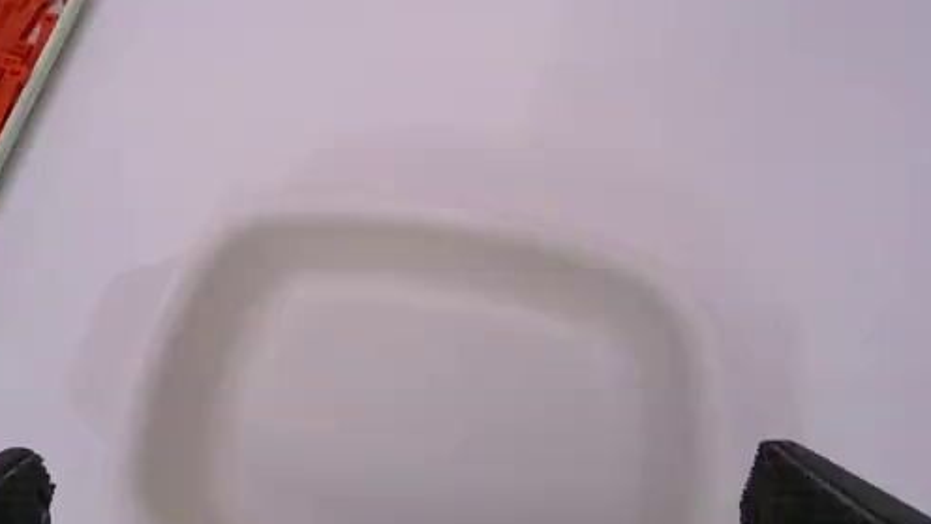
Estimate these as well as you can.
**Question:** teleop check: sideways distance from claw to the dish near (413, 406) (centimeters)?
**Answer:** right by 0.5 centimeters

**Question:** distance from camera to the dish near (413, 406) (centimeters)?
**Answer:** 27.4 centimeters

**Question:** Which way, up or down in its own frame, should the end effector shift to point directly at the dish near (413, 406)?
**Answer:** down

